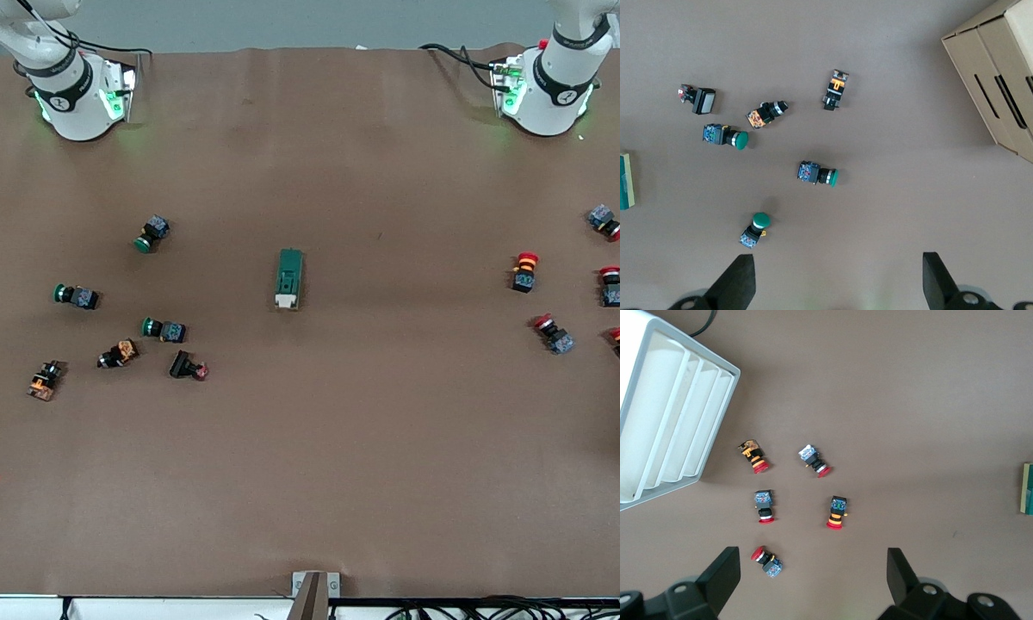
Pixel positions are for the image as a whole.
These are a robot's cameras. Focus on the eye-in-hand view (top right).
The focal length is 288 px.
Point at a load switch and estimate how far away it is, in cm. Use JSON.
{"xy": [624, 181], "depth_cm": 59.3}
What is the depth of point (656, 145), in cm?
59.7
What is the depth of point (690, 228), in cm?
65.1
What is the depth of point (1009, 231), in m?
0.64
